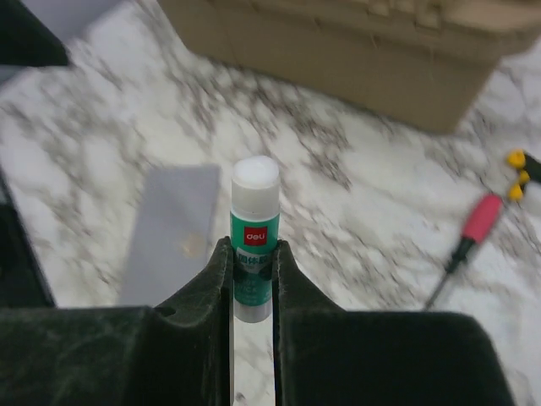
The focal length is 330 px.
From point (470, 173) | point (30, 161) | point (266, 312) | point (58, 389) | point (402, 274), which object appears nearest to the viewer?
point (58, 389)

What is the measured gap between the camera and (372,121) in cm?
42.6

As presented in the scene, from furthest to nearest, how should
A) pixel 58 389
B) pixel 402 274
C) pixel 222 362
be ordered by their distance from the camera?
pixel 402 274 > pixel 222 362 > pixel 58 389

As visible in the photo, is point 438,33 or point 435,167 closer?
point 438,33

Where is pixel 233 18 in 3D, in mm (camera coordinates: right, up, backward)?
(-46, 219, -385)

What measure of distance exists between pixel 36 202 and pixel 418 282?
1.740ft

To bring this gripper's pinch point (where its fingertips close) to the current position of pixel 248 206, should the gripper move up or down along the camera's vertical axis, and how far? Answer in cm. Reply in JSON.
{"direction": "up", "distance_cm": 1.9}

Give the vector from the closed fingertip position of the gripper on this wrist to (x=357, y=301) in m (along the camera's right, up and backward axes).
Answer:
(0.096, -0.083, -0.204)

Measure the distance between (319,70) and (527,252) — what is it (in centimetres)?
30.2

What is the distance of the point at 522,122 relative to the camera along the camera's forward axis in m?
0.387

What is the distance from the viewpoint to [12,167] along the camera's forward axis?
1.714 ft

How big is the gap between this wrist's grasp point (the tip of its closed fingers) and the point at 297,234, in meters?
0.246

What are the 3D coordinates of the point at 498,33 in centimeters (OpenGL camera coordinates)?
(15.6, 11.9, -22.7)

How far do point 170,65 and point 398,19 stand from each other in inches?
15.38

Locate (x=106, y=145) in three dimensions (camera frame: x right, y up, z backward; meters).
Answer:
(-0.252, 0.091, -0.499)

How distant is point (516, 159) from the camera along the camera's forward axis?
14.20 inches

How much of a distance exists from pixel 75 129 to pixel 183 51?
21.4cm

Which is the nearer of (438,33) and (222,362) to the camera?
(222,362)

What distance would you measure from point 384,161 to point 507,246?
0.521 feet

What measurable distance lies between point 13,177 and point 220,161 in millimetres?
342

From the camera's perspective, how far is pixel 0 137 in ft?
1.811

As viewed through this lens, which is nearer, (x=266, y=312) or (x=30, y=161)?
(x=266, y=312)

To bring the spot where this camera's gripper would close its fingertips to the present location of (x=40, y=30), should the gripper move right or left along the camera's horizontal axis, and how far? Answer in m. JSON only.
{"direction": "left", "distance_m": 0.149}

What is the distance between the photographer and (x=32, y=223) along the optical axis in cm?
47.4

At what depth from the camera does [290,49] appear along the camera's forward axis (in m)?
0.387

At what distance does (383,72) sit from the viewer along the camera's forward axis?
13.47 inches

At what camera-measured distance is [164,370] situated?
46 mm
